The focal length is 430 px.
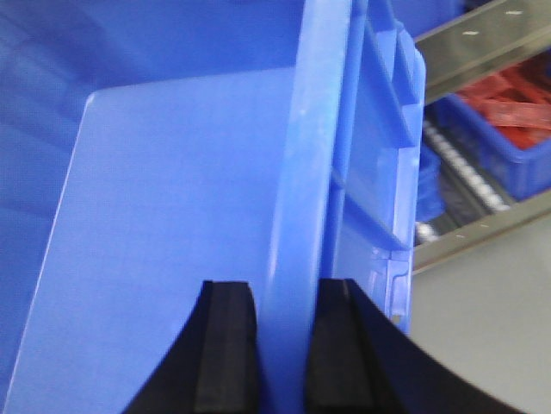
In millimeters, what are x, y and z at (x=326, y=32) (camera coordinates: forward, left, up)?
(116, -16, 44)

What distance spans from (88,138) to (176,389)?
353 millimetres

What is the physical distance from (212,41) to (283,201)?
0.228 meters

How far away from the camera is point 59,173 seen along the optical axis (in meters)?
0.376

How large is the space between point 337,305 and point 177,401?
4.5 cm

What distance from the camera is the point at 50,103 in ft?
1.202

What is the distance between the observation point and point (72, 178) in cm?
37.8

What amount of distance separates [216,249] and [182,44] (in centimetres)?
15.6

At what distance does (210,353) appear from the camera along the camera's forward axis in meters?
0.084

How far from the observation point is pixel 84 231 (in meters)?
0.357

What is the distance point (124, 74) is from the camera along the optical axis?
36.3cm

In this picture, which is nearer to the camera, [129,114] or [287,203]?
[287,203]

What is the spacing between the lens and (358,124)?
172 millimetres

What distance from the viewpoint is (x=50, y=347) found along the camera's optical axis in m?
0.335

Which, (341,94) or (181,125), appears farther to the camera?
(181,125)

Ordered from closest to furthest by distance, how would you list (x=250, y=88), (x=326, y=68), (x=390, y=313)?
(x=326, y=68), (x=390, y=313), (x=250, y=88)

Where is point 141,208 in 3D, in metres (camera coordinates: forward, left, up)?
(0.341, 0.101, -0.013)

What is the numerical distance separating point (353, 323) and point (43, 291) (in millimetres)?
336

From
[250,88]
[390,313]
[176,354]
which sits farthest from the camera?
[250,88]

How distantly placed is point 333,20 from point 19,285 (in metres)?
0.344

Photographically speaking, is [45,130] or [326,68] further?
[45,130]

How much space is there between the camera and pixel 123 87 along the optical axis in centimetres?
38.0

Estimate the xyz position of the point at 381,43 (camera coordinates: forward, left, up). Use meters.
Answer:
(0.188, -0.051, 0.067)
